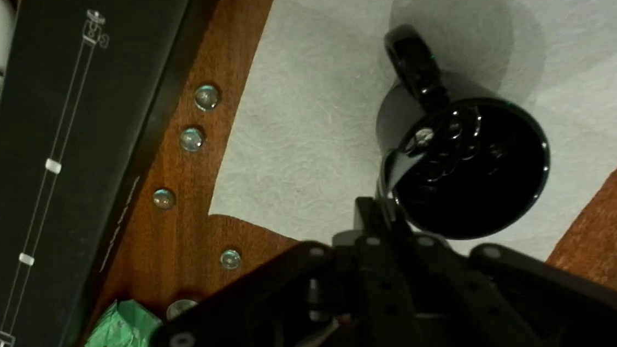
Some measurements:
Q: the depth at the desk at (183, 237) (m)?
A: 0.348
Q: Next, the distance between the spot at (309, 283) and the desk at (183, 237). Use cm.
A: 26.3
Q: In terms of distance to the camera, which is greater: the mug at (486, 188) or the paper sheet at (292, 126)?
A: paper sheet
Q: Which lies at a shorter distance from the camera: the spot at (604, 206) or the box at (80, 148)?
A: box at (80, 148)
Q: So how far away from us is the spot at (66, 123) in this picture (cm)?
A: 24.0
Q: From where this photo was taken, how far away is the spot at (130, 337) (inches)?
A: 14.3
